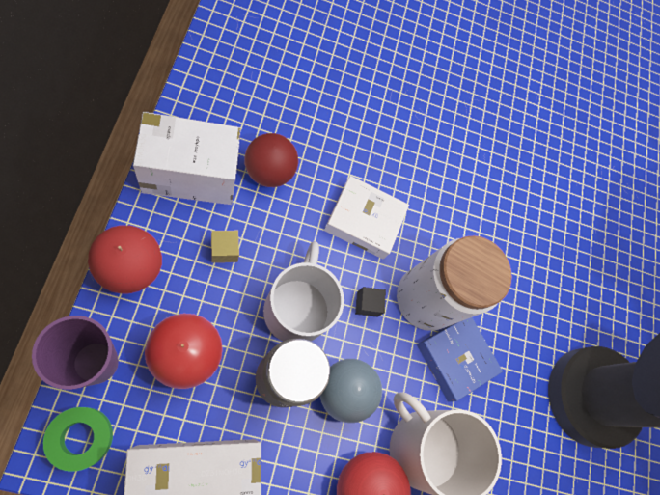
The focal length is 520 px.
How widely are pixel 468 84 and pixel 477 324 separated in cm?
37.1

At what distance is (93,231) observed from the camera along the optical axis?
1428 millimetres

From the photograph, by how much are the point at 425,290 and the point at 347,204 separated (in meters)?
0.158

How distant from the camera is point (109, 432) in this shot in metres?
0.539

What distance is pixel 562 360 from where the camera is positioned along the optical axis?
2.241ft

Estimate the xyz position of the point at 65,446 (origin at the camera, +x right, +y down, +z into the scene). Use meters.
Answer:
(-0.273, 0.205, 0.541)

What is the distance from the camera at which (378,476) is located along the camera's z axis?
534 mm

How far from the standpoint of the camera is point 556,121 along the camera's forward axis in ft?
2.697

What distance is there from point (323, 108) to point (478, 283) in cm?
34.1

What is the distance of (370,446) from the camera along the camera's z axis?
2.001 ft

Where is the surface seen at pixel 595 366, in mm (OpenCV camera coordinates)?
(344, 154, 668)

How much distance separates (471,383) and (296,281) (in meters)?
0.248

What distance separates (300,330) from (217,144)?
23.8cm

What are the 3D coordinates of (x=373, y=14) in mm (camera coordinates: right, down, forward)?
(67, -353, 804)

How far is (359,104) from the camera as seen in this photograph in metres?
0.750

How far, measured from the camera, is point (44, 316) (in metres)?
1.337

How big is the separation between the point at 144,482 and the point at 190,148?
0.346 metres

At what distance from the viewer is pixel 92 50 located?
4.036ft
